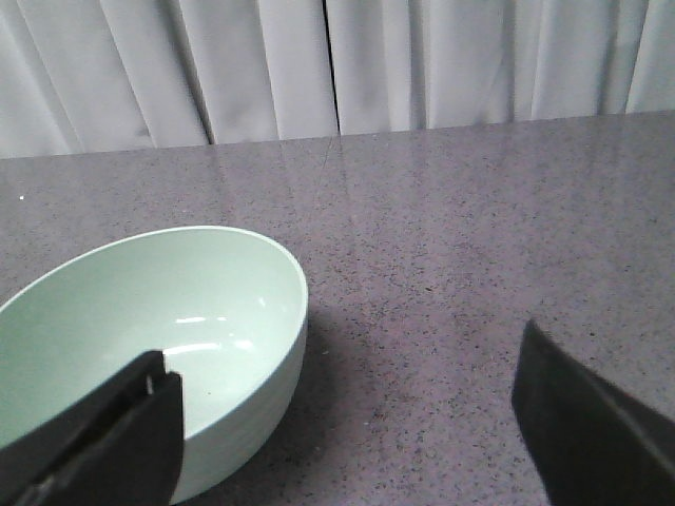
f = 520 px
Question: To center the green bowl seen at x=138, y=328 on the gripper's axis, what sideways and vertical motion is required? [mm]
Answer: left 151 mm, down 127 mm

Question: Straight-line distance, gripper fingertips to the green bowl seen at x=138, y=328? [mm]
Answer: roughly 313 mm

